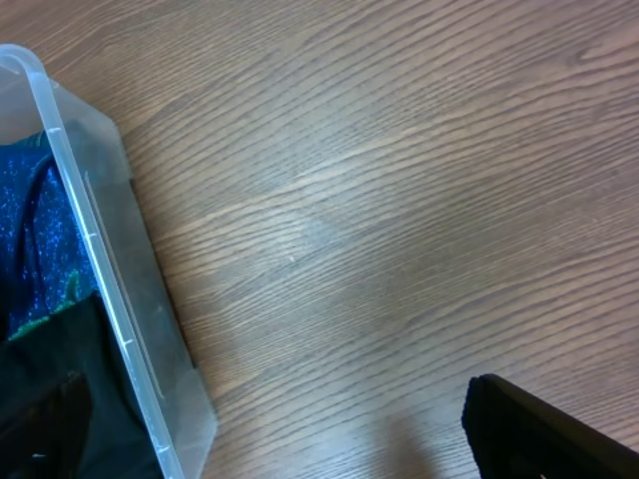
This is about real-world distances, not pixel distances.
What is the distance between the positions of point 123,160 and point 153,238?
0.084 m

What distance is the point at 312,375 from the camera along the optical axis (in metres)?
0.424

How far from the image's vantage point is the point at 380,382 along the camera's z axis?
421 millimetres

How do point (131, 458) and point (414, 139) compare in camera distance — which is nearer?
point (131, 458)

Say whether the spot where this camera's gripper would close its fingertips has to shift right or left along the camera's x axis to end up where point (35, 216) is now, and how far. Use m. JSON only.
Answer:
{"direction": "left", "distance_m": 0.211}

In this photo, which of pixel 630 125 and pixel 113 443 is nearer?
pixel 113 443

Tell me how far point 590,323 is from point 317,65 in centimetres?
34.1

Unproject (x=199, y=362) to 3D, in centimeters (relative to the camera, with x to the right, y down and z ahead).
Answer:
(-12.3, 12.6, 43.1)

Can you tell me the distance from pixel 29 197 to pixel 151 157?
0.133 metres

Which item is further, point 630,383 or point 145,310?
point 630,383

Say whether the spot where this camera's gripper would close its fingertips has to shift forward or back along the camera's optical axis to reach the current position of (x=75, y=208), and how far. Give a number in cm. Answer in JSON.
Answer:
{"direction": "forward", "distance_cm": 19.6}

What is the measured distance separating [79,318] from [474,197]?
0.351 metres

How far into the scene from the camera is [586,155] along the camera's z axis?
400 millimetres

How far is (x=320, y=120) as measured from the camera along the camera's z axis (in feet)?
1.351

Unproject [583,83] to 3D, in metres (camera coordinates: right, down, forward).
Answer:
(0.229, -0.136, 0.397)

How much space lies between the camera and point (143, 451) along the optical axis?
1.091 feet

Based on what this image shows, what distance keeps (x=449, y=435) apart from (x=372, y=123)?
11.92 inches

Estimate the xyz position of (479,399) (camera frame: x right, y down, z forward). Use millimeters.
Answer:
(33, 33, 93)

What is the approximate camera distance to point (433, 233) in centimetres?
41.1

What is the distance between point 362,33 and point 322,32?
37 mm

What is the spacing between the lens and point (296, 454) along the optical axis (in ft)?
1.408

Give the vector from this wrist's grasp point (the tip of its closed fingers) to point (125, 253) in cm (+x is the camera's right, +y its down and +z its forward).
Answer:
(-15.5, -2.3, 25.7)

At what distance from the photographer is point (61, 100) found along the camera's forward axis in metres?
0.307

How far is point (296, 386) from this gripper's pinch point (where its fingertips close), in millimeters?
350

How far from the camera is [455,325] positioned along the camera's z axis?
0.414 m
